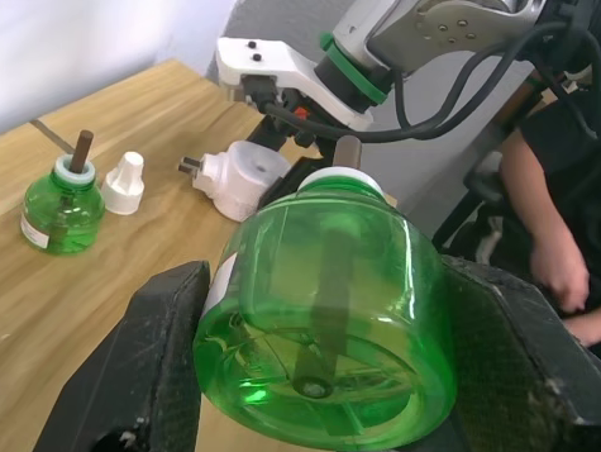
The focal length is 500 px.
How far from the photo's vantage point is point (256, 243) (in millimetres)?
83

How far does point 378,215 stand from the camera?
8.7 centimetres

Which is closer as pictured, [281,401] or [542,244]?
[281,401]

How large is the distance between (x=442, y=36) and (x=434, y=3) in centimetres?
2.2

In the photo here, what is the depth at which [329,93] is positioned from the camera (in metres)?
0.315

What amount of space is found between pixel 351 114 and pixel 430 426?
0.258 metres

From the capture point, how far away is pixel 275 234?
0.084 m

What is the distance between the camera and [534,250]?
0.955 m

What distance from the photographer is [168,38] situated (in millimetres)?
557

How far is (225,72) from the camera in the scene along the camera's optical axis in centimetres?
29.6

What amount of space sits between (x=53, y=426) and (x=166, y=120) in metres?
0.422

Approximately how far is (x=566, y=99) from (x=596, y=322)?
779mm

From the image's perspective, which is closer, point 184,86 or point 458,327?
point 458,327

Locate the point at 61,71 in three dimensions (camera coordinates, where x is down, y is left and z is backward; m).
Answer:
(-0.126, 0.196, -0.398)

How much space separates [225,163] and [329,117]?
86 millimetres

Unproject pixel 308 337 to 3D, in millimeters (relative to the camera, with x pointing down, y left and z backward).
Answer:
(17, -1, -74)

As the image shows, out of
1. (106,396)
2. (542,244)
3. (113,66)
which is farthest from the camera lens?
(542,244)

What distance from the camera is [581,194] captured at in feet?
3.083

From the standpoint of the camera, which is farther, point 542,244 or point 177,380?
point 542,244

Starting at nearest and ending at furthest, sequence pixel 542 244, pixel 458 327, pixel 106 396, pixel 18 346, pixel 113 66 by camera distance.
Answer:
pixel 106 396
pixel 458 327
pixel 18 346
pixel 113 66
pixel 542 244

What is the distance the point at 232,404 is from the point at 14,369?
19.7cm

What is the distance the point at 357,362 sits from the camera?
78 mm

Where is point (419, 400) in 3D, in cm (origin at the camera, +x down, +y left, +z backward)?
(2.9, -2.0, -8.2)
